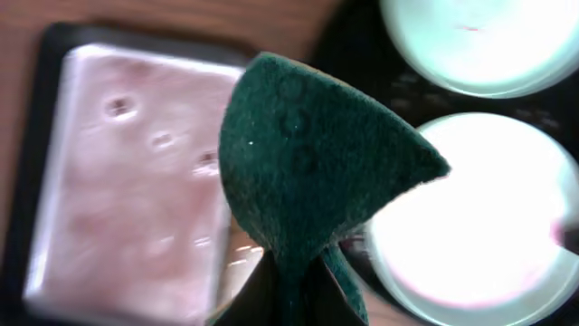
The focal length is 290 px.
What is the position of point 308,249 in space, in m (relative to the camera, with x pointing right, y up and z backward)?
(0.005, -0.023, -0.078)

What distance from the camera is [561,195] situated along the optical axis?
25.9 cm

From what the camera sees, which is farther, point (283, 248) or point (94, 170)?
point (94, 170)

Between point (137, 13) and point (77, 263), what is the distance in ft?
0.805

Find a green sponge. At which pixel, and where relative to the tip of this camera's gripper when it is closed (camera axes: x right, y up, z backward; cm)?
[308, 172], offset (0.5, 3.1, 1.4)

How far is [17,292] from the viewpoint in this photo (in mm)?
269

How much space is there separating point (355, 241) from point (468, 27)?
0.210 m

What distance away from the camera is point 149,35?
0.274 metres

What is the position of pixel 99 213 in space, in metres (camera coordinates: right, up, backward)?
(-0.183, -0.047, -0.277)

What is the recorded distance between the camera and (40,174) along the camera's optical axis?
10.75 inches

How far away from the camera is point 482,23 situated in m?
0.250

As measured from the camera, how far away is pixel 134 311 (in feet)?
0.908

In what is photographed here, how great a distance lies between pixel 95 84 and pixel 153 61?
0.060 meters

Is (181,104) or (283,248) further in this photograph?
(181,104)

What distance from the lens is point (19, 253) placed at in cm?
27.1

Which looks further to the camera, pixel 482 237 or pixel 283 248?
pixel 482 237

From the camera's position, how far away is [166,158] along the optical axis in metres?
0.274

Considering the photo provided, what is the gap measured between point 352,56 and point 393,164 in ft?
0.687
